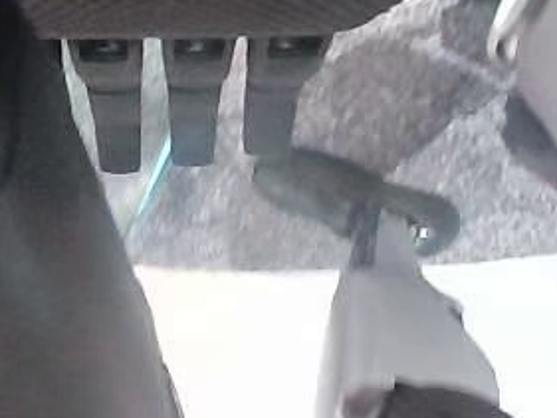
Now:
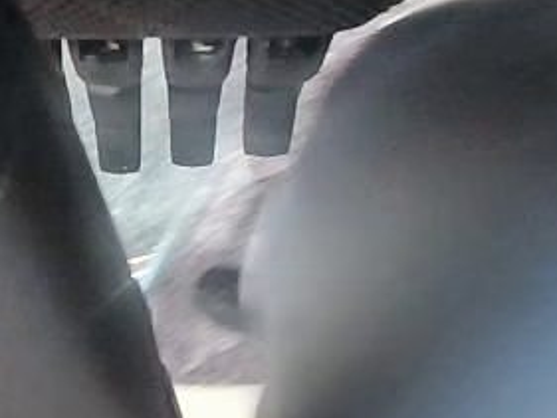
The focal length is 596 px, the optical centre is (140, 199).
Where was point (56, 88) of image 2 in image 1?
on the gripper
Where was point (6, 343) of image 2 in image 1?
moved
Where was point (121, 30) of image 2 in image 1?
on the gripper
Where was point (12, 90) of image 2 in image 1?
on the gripper
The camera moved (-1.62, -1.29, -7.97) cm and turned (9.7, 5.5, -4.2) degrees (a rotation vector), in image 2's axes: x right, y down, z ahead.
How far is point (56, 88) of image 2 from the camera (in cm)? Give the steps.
Same point in image 1: it moves with the camera, so can't triangulate
Depth ~ 7.7 cm
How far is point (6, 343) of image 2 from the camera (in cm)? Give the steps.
Same point in image 1: it moved, so can't triangulate
Depth ~ 7.3 cm
